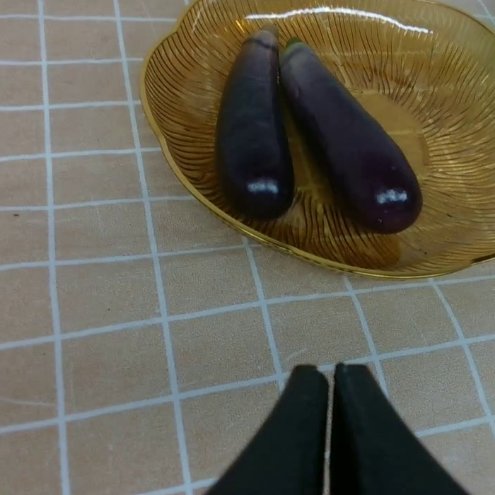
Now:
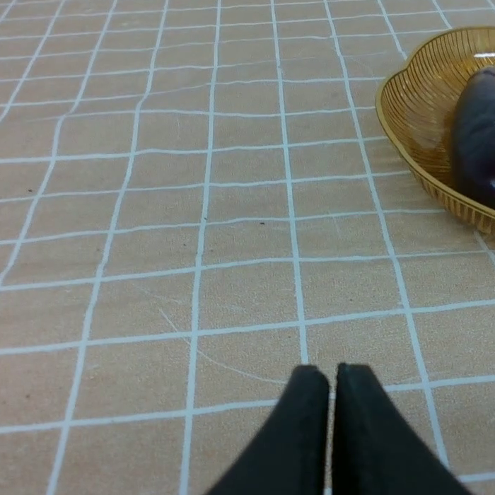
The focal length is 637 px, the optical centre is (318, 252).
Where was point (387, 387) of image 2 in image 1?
[139, 402]
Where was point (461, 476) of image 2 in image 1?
[198, 483]
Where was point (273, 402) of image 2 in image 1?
[25, 427]
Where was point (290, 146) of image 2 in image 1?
[51, 107]
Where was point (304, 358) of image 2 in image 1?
[59, 376]
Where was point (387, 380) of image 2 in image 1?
[140, 394]
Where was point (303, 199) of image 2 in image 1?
[63, 181]
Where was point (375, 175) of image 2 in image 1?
[144, 151]
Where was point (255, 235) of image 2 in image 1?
[9, 231]
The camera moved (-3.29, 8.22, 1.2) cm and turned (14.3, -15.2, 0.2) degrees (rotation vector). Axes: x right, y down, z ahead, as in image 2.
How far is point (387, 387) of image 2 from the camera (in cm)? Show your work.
Same point in image 1: (139, 402)
Lens distortion: small
With the camera's turn undone = (139, 402) rotated by (-14.3, 15.2, -0.2) degrees = (306, 575)
Disparity in y = 575 - 387 = 188 px
Pixels from centre = 575 - 252 = 323 px
Depth = (focal length * move down - pixels from centre * move ahead) / disparity = (637 * 8.22 - 323 * 1.2) / 188 = (5236.14 - 387.6) / 188 = 4848.54 / 188 = 25.8 cm
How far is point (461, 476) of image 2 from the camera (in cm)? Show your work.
Same point in image 1: (198, 483)
Lens distortion: small
With the camera's turn undone = (198, 483) rotated by (-14.3, 15.2, -0.2) degrees = (366, 681)
Disparity in y = 681 - 476 = 205 px
Pixels from centre = 681 - 252 = 429 px
Depth = (focal length * move down - pixels from centre * move ahead) / disparity = (637 * 8.22 - 429 * 1.2) / 205 = (5236.14 - 514.8) / 205 = 4721.34 / 205 = 23.0 cm
